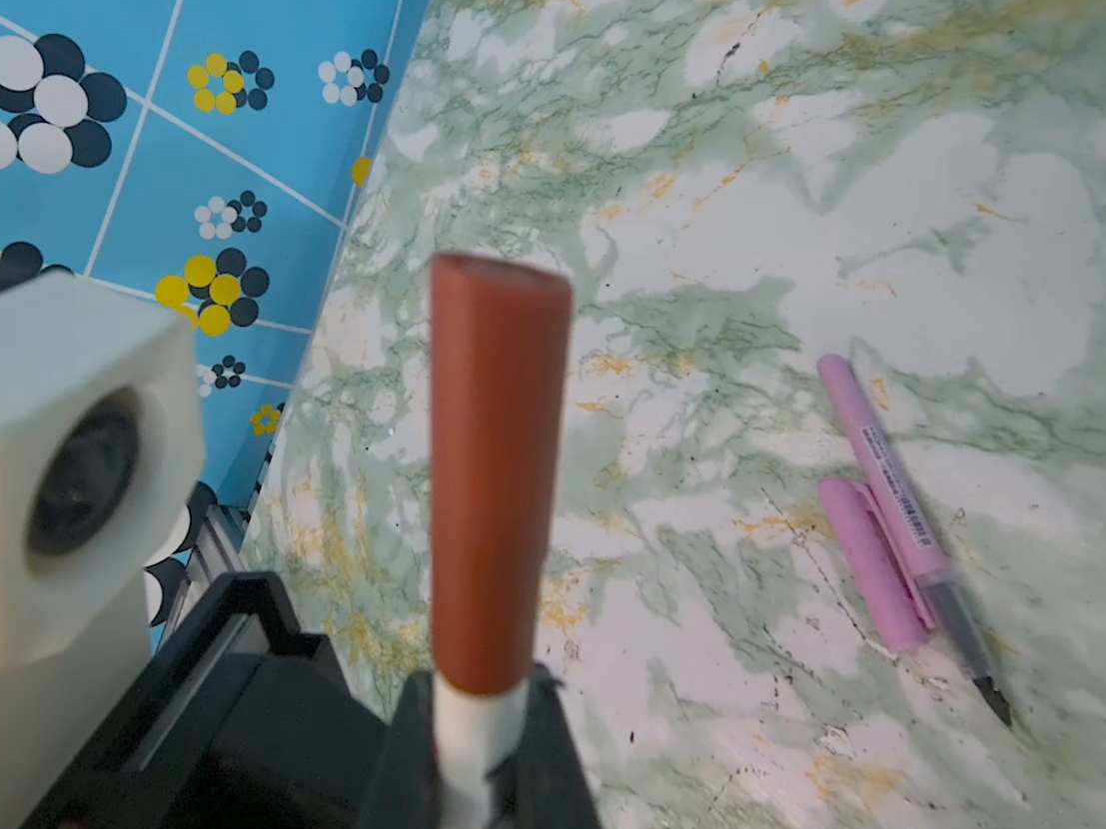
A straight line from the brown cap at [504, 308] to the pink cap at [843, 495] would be 9.7 inches long.
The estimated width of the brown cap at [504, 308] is 0.4 inches.
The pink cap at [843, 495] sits 9.8 inches from the camera.
